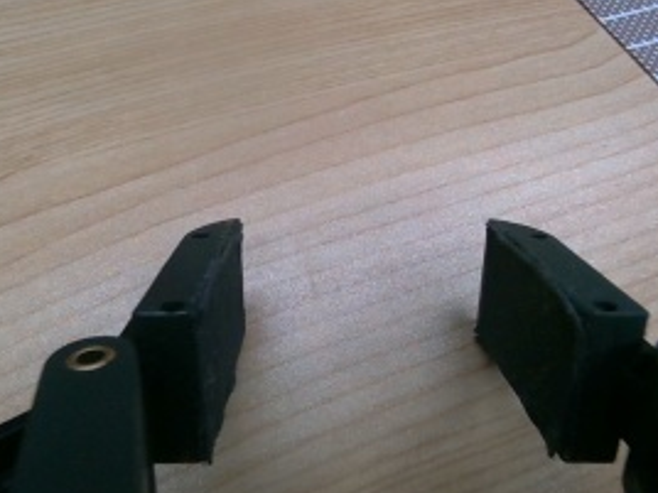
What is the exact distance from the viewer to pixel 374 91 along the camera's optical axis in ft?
0.468

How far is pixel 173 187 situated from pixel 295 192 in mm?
30

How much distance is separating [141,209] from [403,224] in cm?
6.1

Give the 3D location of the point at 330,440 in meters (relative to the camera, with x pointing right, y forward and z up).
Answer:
(0.000, 0.100, -0.036)

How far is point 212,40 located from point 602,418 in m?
0.134

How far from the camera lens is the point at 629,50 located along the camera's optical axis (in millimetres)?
152

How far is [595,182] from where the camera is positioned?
0.130m

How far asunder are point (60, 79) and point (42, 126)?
0.017 meters

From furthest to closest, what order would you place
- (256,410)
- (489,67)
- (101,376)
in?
(489,67)
(256,410)
(101,376)

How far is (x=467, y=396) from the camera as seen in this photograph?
0.343 ft

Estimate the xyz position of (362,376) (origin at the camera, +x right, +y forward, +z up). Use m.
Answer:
(0.006, 0.106, -0.026)

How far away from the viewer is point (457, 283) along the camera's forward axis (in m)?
0.116

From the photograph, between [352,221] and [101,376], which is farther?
[352,221]

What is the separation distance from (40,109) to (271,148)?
0.207 feet

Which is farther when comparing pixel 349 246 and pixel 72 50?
pixel 72 50

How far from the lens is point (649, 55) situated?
15.1cm

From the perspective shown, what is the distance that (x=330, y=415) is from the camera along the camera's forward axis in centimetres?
10.2

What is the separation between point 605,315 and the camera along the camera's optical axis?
66mm

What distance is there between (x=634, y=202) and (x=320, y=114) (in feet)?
0.259

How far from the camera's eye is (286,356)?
0.108m

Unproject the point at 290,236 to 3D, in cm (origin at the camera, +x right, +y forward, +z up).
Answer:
(-0.9, 12.1, 0.2)

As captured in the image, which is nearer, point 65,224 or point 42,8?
point 65,224

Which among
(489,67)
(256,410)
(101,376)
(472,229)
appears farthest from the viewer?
(489,67)
